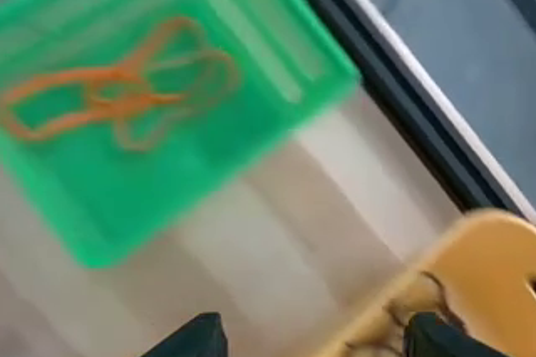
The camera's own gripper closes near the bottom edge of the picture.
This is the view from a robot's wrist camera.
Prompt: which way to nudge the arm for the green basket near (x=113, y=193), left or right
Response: The answer is left.

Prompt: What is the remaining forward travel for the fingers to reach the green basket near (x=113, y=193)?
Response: 6.6 inches forward.

